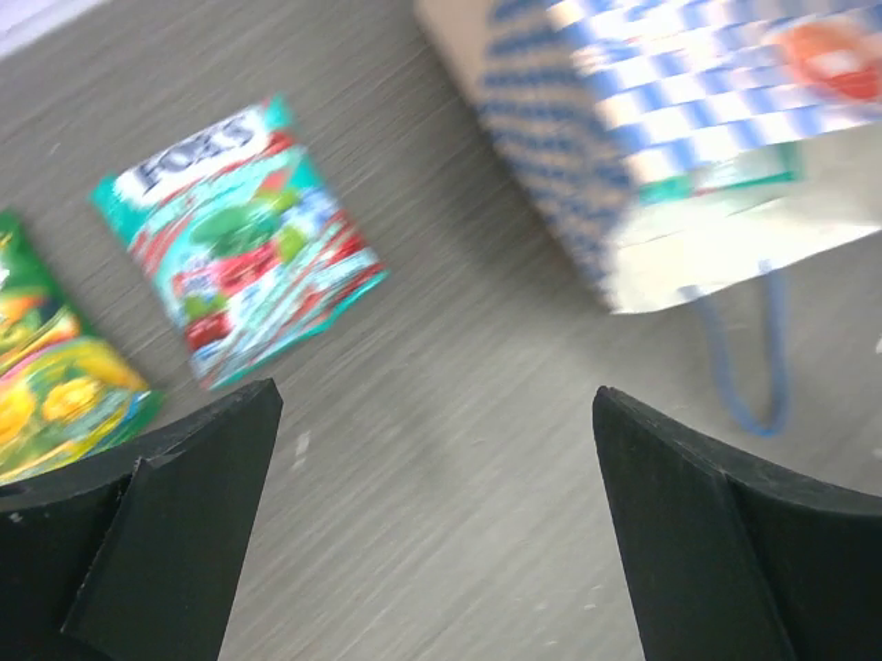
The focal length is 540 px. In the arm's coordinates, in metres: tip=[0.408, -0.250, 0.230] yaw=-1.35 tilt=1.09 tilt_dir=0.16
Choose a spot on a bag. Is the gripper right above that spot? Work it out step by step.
Bag: pixel (677, 124)
Going straight down, the gripper lands at: (396, 422)
Gap right in the image: about 0.084 m
Gap up in the image: about 0.095 m
Image right, in the arm's axes = (cos(yaw), sin(yaw)) = (cos(-1.35), sin(-1.35)) = (0.219, -0.976)
Image up, in the arm's axes = (-sin(yaw), cos(yaw)) = (0.976, 0.219)
Move = gap right * image right + gap up * image up = 0.084 * (0.219, -0.976) + 0.095 * (0.976, 0.219) = (0.111, -0.061) m
Target = tip + move = (0.408, -0.250) + (0.111, -0.061) = (0.519, -0.311) m
Distance to move = sqrt(0.111^2 + (-0.061)^2) = 0.127 m
Lined up (within 0.02 m)? 0.127 >= 0.02, so no
